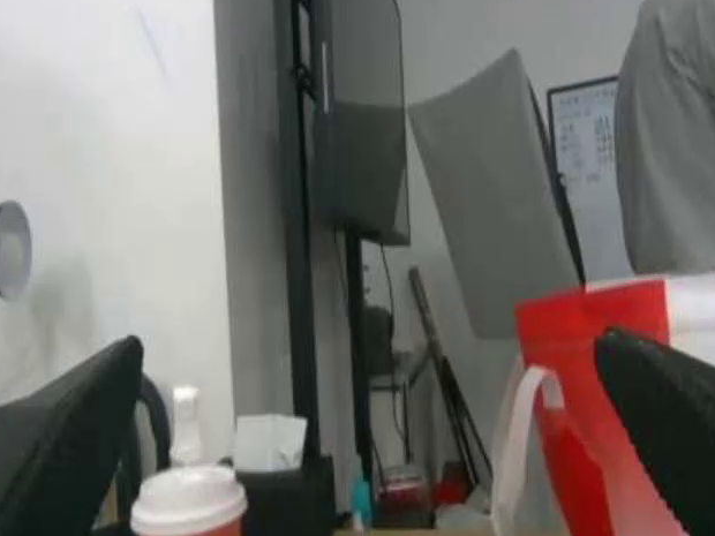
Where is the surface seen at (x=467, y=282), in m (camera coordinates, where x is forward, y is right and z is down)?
(2.180, 0.417, 0.044)

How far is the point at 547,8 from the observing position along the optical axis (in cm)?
306.4

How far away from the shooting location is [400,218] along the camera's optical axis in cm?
167.6

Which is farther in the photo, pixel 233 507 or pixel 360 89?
pixel 360 89

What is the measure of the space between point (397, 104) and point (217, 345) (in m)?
0.877

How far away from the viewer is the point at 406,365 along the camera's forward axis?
8.028 ft

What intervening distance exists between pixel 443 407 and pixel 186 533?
3302mm

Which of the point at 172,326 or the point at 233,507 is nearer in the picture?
the point at 233,507

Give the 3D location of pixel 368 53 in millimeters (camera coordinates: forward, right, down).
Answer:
(1236, 21, -351)

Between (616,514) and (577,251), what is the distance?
1.690 m

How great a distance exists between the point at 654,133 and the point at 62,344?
1194 mm

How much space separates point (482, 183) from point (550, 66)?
1439mm

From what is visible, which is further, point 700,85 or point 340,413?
point 340,413

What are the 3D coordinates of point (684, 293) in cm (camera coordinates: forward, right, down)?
(36.3, 20.5, 1.2)

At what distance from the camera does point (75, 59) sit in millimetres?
1045

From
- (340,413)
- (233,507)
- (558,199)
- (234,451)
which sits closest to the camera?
(233,507)

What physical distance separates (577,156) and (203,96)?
2224 mm

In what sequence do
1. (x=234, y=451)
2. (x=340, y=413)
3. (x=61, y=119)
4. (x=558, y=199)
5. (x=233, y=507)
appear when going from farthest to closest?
(x=558, y=199) > (x=340, y=413) > (x=61, y=119) > (x=234, y=451) > (x=233, y=507)

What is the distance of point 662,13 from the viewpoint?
44.03 inches

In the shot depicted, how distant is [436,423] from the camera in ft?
11.713

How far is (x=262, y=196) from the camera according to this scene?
1.135 meters

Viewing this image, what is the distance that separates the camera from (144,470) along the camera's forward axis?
3.247 feet

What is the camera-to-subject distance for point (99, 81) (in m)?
1.035
